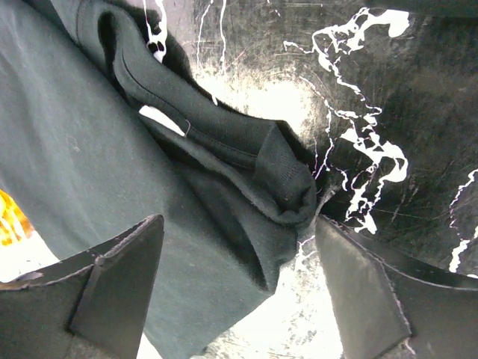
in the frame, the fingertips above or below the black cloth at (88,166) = below
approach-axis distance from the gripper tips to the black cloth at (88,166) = 4.9 cm
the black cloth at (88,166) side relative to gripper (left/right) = left
